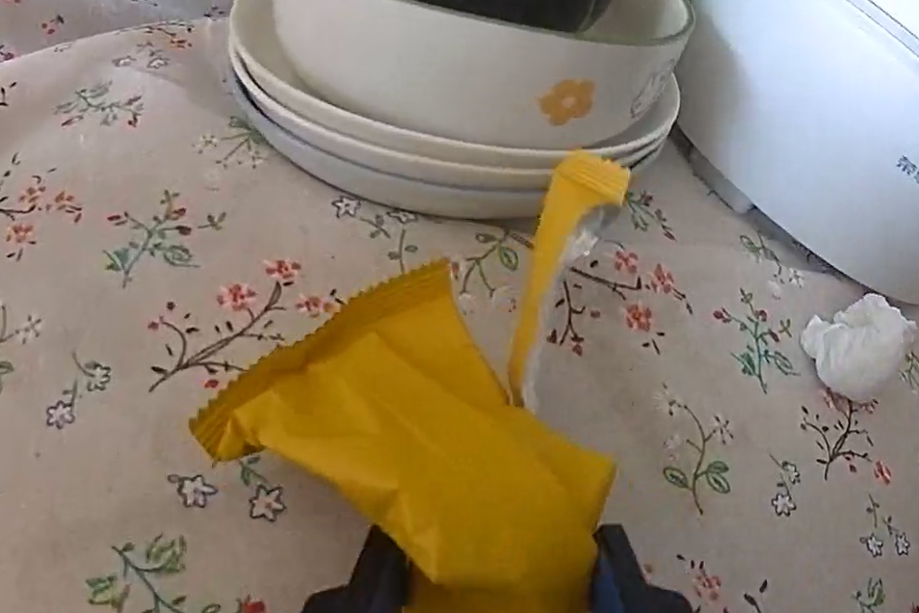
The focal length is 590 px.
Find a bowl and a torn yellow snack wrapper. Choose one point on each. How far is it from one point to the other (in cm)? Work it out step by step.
Bowl: pixel (394, 60), depth ≈ 14.2 cm
Torn yellow snack wrapper: pixel (388, 403), depth ≈ 11.0 cm
Gap across the image ≈ 9.3 cm
Depth gap = 14.2 - 11.0 = 3.2 cm
Total distance = √(gap across the image² + depth gap²) = √(9.3² + 3.2²) = 9.8 cm
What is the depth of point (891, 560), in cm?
17.5
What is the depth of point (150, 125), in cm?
18.1
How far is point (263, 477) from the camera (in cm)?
13.6
